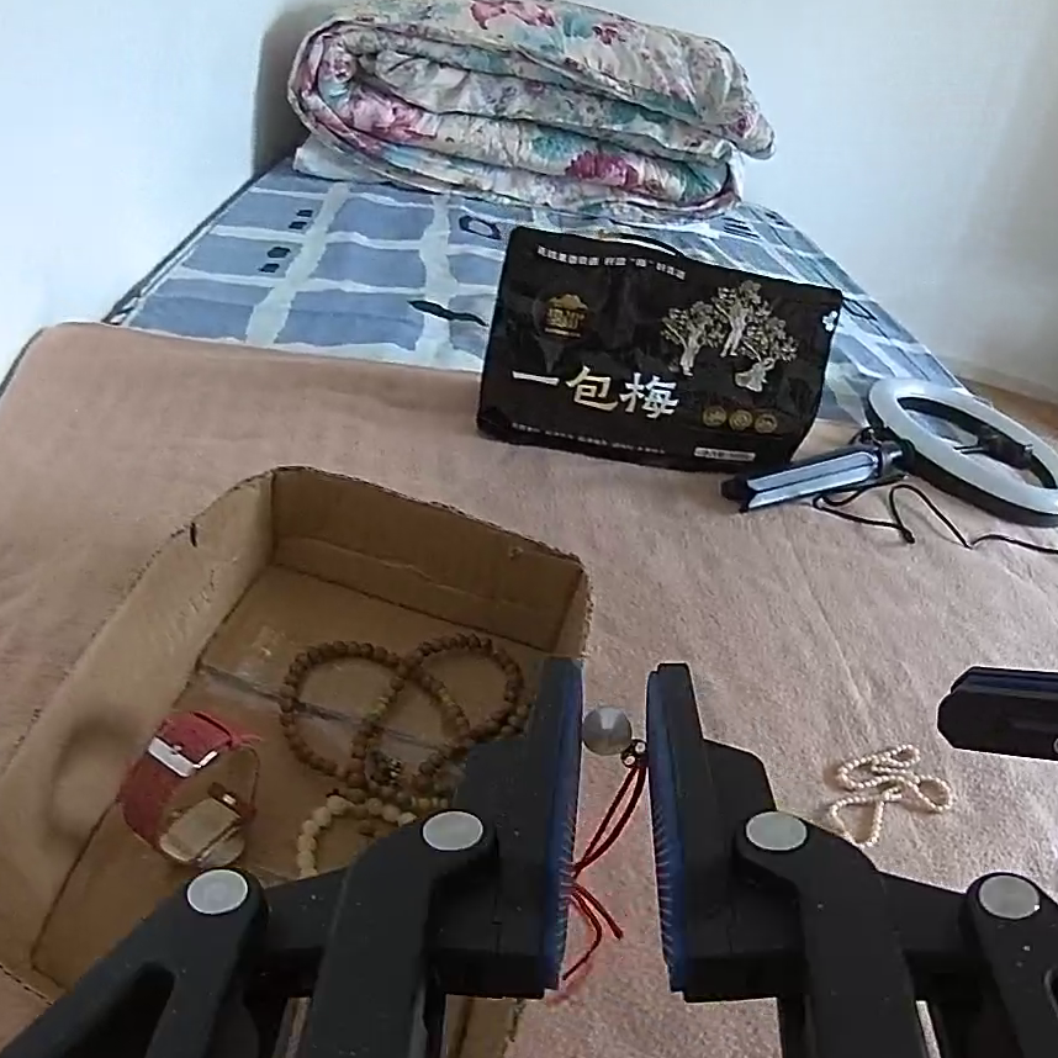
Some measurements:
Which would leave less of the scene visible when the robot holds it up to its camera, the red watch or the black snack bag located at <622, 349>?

The black snack bag.

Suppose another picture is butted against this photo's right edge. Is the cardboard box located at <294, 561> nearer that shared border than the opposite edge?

No.

